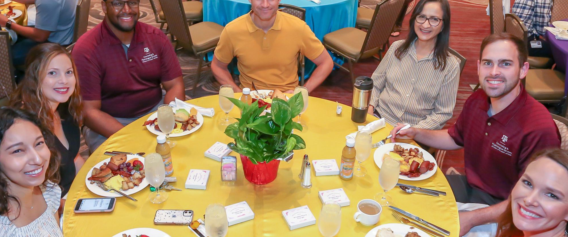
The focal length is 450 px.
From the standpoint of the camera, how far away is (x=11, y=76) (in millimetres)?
3315

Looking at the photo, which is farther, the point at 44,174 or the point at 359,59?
the point at 359,59

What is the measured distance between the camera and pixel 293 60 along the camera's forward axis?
11.0ft

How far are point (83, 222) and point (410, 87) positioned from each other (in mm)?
2104

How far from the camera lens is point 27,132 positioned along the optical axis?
5.37ft

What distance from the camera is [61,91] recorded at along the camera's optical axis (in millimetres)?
2286

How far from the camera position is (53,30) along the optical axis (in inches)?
154

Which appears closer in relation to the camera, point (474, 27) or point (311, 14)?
point (311, 14)

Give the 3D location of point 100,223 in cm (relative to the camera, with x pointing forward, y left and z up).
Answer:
(176, 73, -42)

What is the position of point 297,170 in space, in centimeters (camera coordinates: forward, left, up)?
(212, -6, -24)

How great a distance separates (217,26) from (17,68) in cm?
196

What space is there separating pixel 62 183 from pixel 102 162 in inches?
17.7

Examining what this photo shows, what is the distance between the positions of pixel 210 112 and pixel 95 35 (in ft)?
3.18

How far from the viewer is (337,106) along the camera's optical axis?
8.67 feet

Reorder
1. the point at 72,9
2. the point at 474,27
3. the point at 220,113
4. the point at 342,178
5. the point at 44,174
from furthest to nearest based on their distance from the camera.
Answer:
the point at 474,27 → the point at 72,9 → the point at 220,113 → the point at 342,178 → the point at 44,174

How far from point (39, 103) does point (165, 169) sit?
81cm

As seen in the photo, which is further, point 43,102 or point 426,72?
point 426,72

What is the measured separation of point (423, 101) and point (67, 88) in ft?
6.99

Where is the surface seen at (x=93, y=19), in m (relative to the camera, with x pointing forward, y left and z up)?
(6.26, 2.73, 1.41)

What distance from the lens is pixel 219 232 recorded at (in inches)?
62.1

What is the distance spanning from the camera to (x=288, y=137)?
1.85 m

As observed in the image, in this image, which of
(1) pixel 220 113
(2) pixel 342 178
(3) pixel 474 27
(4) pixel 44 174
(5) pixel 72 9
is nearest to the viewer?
(4) pixel 44 174

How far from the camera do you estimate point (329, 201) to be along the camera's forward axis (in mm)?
1899
